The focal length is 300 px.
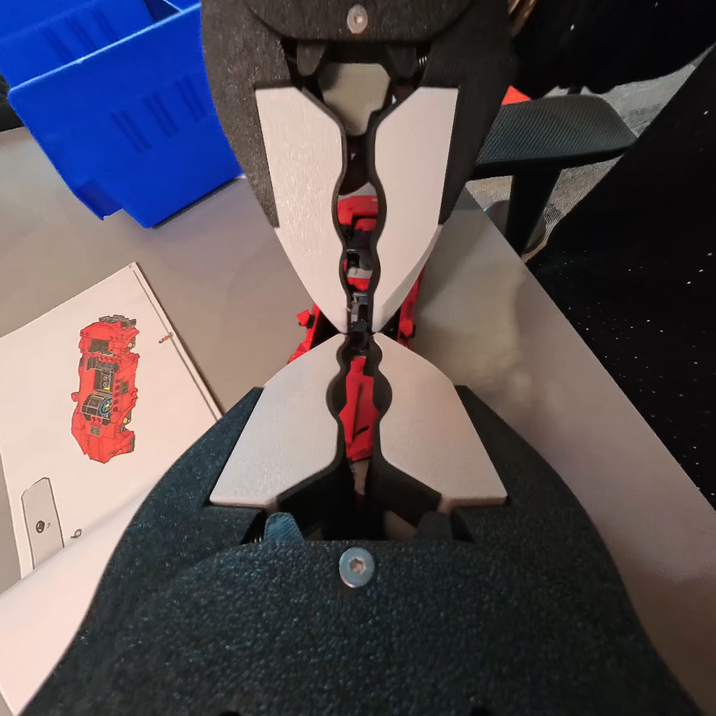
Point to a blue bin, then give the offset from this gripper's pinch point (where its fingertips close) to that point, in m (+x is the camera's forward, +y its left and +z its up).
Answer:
(128, 116), offset (0.051, 0.149, 0.148)

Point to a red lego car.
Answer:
(407, 310)

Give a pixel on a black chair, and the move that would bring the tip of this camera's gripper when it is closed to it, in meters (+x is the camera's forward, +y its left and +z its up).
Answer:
[542,131], offset (0.168, -0.192, 0.226)

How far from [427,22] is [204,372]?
0.200m

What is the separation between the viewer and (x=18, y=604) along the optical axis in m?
0.138

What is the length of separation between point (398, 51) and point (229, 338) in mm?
176

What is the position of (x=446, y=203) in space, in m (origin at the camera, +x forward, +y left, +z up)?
(0.113, -0.033, 0.058)

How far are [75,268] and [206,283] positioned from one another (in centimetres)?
12.2

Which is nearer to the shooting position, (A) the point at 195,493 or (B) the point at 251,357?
(A) the point at 195,493

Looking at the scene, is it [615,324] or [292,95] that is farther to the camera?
[615,324]

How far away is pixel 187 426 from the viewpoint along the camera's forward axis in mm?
187

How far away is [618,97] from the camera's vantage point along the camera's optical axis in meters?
1.354

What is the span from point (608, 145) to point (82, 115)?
1.459ft

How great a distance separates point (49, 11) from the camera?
263 mm

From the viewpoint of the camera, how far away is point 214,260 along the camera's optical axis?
0.241 m

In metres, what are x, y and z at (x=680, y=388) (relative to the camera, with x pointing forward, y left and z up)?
(0.164, -0.176, -0.016)

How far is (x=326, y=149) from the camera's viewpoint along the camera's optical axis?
0.102 meters

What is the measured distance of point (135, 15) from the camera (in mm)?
293

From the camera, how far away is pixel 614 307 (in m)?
0.192

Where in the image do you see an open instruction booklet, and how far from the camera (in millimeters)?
(104, 387), 204 millimeters

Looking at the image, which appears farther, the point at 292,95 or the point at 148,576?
the point at 292,95
